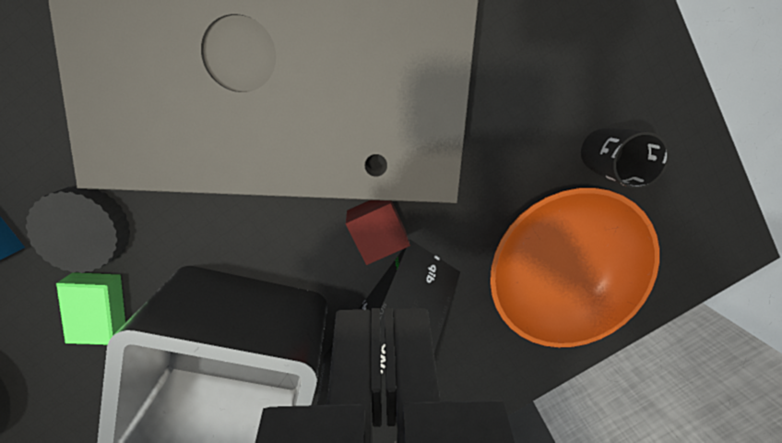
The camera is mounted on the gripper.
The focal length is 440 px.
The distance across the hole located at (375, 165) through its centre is 13 mm.
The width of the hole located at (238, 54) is 38 mm.
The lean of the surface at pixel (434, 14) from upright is 90°.
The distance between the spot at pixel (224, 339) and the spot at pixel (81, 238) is 115 mm.
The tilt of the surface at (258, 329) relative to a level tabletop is 90°.
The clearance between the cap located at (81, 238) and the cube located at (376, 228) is 134 mm.
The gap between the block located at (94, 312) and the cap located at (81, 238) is 7 mm.
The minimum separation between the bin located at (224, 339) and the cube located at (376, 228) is 45 mm.
